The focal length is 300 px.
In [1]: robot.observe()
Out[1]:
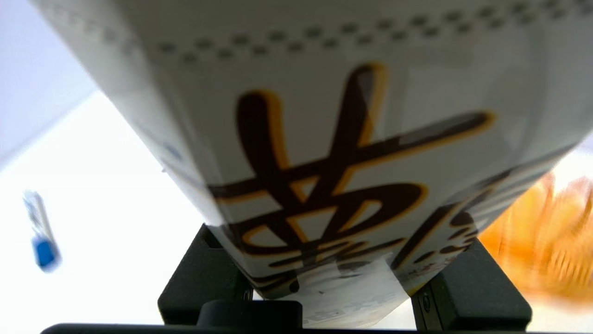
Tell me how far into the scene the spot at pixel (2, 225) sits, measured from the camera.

The camera depth at the spot at pixel (2, 225) is 16.3 in.

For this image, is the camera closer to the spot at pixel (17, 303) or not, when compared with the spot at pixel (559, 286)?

no

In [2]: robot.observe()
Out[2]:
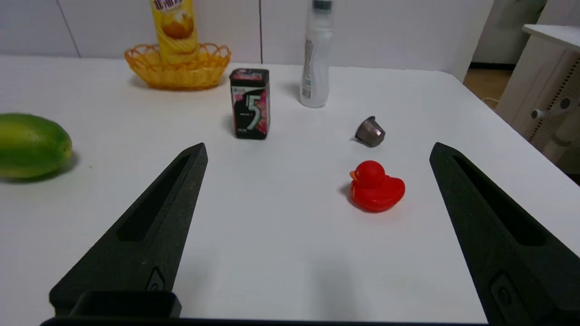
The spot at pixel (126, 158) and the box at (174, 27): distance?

The segment joining the spot at pixel (126, 158) and the box at (174, 27) has a length of 8.9 in.

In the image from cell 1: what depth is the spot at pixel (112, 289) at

The spot at pixel (112, 289) sits 12.5 in from the camera.

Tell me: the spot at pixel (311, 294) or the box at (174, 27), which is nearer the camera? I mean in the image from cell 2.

Looking at the spot at pixel (311, 294) and the box at (174, 27), the camera sits closer to the spot at pixel (311, 294).

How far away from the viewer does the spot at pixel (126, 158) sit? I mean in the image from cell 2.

Seen from the camera, the spot at pixel (126, 158) lies at a depth of 13.7 in.

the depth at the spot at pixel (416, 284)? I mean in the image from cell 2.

From the look of it, the spot at pixel (416, 284) is 9.0 in from the camera.

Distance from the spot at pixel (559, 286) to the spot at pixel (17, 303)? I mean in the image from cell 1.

In the real scene, the spot at pixel (17, 303) and the spot at pixel (559, 286) are separated by 20.7 in, point to point.

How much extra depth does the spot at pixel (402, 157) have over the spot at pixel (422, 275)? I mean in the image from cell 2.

The camera's distance to the spot at pixel (402, 157) is greater than its distance to the spot at pixel (422, 275) by 5.2 in.

